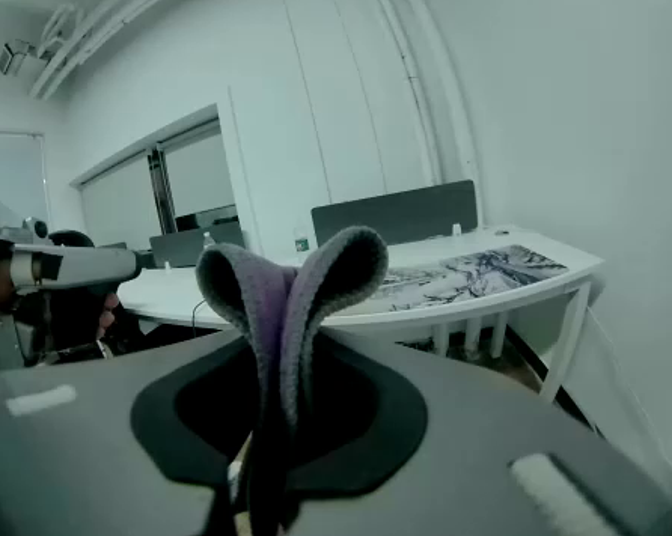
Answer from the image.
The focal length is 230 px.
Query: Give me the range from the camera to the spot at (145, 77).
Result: 93.0 cm.
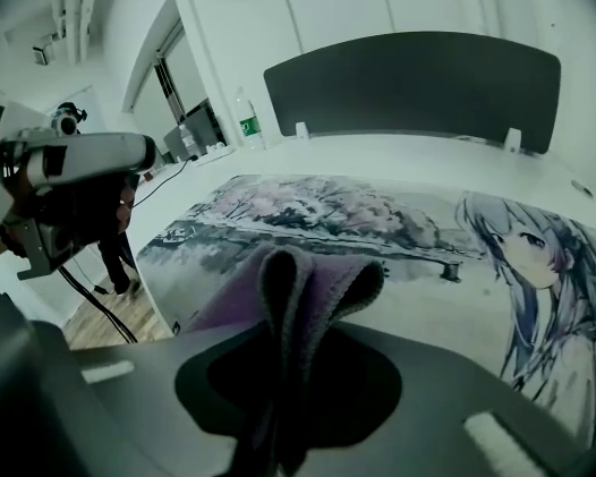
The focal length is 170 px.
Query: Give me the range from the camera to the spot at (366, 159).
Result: 30.0 cm.
